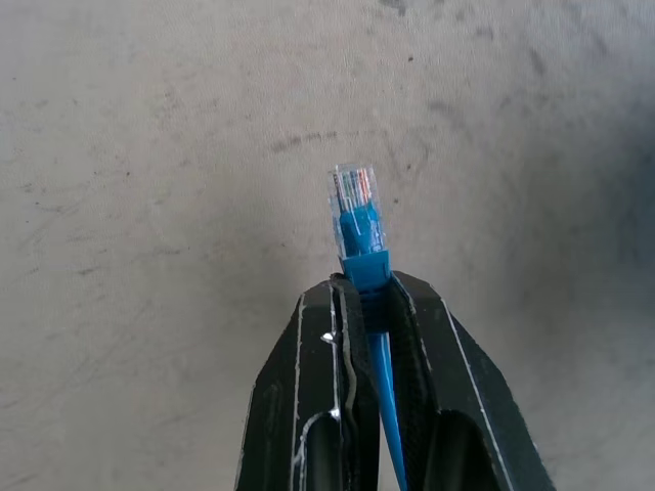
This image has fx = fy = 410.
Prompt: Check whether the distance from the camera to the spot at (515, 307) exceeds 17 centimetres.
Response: no

